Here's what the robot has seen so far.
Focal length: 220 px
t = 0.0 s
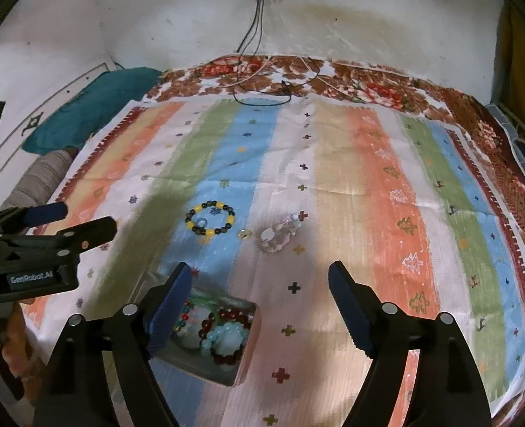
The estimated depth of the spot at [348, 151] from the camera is 43 centimetres.
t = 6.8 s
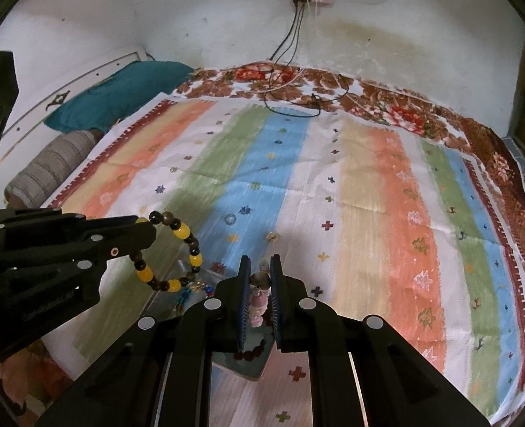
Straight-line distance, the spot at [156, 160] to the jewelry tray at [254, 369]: 48 centimetres.
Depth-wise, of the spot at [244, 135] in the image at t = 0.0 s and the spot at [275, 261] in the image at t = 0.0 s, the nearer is the spot at [275, 261] in the image at t = 0.0 s.
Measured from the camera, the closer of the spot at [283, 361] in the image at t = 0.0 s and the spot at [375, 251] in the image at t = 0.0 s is the spot at [283, 361] in the image at t = 0.0 s.
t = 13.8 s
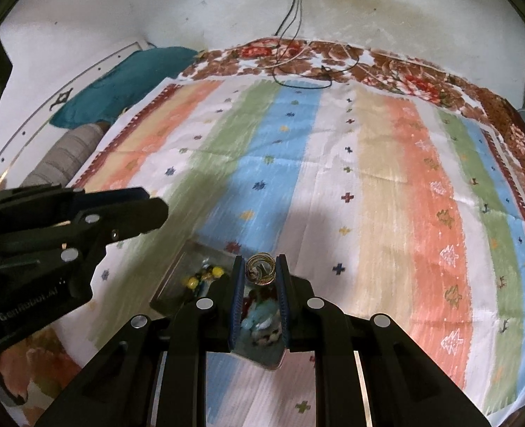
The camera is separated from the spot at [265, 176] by 36 centimetres.
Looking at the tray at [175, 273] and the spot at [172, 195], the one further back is the spot at [172, 195].
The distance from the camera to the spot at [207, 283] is 25 centimetres.
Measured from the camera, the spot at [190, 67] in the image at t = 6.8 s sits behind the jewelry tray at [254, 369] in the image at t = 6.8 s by 71 centimetres.
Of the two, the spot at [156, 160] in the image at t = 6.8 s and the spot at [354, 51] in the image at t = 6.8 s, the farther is the spot at [354, 51] in the image at t = 6.8 s.
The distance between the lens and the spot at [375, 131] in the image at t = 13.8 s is 41 centimetres.
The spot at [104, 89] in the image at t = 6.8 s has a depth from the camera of 59 centimetres.
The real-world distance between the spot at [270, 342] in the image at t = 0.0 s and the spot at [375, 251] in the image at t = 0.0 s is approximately 20 centimetres.
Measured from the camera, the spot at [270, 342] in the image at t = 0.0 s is 22 centimetres away.
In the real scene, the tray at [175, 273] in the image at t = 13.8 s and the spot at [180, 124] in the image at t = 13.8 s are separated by 41 centimetres, point to point.
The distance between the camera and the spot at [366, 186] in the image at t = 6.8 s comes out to 41 centimetres.
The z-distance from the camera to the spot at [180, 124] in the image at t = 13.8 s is 51 centimetres.
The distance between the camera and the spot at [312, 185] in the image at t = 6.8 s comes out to 41 centimetres.
